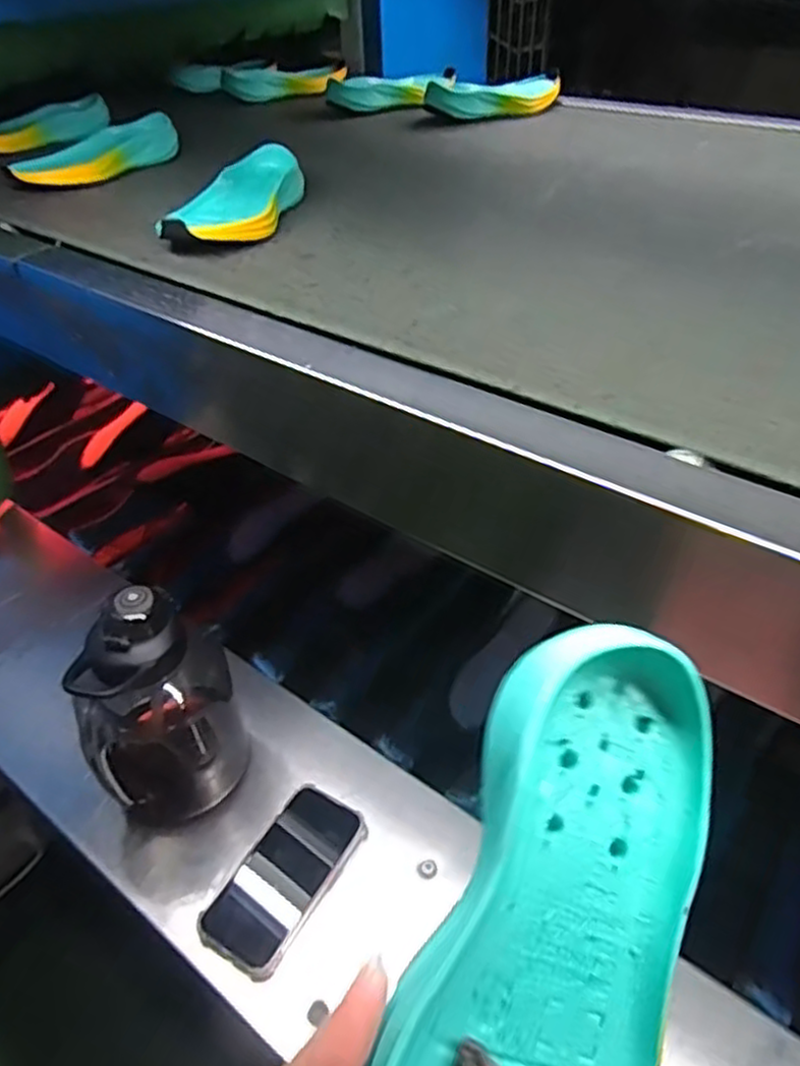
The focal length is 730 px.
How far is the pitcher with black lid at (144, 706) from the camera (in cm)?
63.7
